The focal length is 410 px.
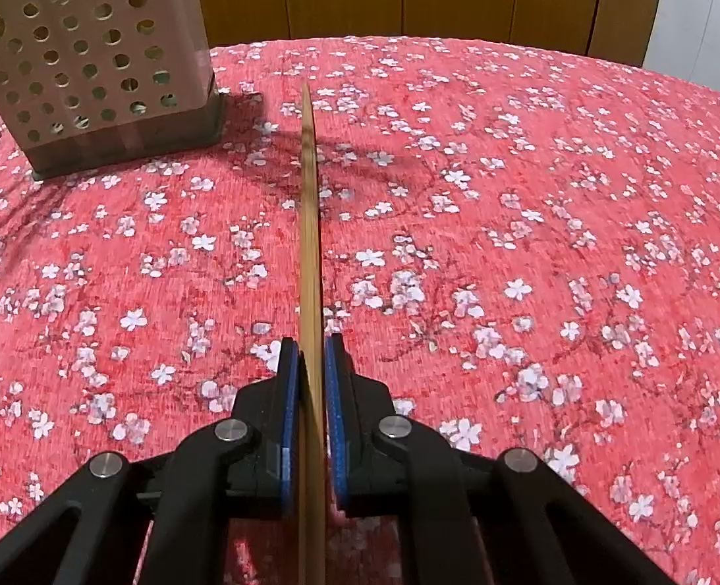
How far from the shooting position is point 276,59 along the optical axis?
0.259 meters

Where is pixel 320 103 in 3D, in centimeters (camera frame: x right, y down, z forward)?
(-2.2, -11.2, 22.2)

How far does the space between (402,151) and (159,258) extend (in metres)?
0.128

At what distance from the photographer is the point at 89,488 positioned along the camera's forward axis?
0.057 m

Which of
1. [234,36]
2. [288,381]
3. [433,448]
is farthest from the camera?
[234,36]

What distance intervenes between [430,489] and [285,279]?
102 mm

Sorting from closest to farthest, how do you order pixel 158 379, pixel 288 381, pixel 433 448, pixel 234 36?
pixel 433 448, pixel 288 381, pixel 158 379, pixel 234 36

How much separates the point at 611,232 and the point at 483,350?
0.322 ft

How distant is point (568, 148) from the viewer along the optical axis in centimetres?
20.8

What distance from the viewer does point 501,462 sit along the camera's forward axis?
7.3 centimetres

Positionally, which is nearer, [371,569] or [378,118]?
[371,569]

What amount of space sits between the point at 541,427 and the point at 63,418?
0.164 m

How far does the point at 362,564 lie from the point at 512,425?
0.062 m

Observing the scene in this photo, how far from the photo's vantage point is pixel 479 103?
22.8 cm

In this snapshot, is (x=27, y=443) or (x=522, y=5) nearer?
(x=27, y=443)

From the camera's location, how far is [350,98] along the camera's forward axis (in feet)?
0.743

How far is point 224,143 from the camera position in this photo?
20.0 cm

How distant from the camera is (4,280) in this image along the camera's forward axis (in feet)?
0.471

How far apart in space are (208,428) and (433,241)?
0.116 metres

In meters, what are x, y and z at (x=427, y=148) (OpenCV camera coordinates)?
(0.036, -0.073, 0.199)

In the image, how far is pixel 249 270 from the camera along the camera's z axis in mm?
153

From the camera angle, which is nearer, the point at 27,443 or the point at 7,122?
the point at 27,443

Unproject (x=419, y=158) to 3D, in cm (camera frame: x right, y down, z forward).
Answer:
(3.1, -6.6, 19.4)
